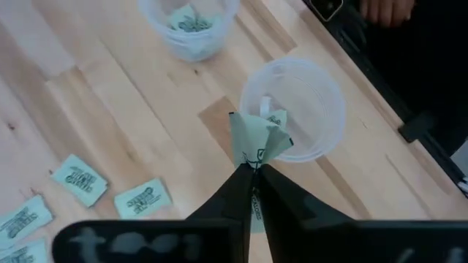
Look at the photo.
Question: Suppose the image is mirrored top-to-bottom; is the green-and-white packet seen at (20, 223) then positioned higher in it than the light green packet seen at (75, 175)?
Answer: Yes.

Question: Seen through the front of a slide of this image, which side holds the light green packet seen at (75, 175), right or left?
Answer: Left.

